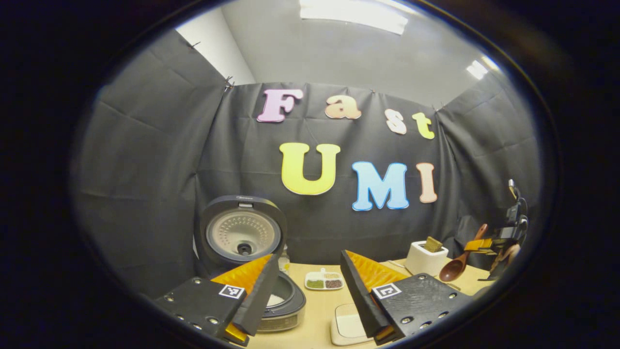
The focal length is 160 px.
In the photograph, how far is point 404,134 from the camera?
983 millimetres

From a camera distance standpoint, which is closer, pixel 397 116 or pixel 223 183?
pixel 223 183

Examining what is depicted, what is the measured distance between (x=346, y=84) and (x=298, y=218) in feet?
9.079

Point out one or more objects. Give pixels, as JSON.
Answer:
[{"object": "grey wall", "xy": [339, 53]}, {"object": "smaller light", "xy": [477, 69]}, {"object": "white wall", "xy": [220, 46]}, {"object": "bright ceiling light panel", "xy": [353, 10]}]

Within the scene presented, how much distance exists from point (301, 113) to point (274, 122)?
0.208m

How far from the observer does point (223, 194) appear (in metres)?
0.833

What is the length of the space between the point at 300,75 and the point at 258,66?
908 millimetres

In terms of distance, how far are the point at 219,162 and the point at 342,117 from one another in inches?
35.88

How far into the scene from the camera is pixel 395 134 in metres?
0.981

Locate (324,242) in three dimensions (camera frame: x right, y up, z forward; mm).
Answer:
(84, -439, 830)

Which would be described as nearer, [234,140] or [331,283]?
[331,283]

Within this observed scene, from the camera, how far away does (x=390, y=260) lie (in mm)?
816

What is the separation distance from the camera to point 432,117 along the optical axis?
101.3cm

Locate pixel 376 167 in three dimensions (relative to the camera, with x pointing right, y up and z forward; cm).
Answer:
(41.6, 6.5, 91.6)

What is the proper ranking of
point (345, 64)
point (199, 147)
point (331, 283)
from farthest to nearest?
point (345, 64) > point (199, 147) > point (331, 283)

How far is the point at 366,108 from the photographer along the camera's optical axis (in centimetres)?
104.1

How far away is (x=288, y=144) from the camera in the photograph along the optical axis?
0.950 metres

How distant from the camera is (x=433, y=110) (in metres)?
1.029
